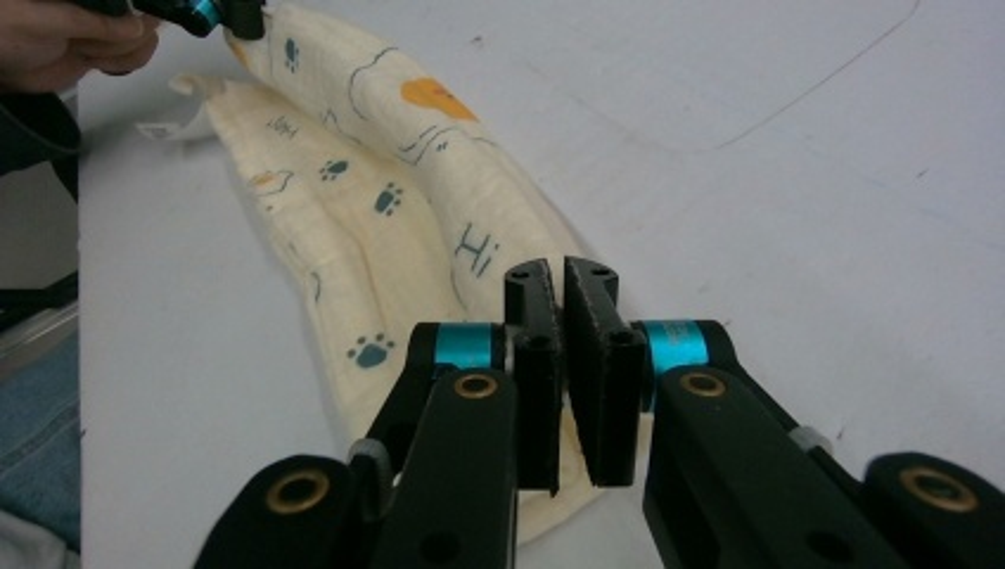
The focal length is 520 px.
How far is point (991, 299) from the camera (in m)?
0.145
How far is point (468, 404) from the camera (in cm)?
6.6
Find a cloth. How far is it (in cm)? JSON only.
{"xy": [404, 209], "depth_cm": 22.8}
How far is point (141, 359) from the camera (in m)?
0.229
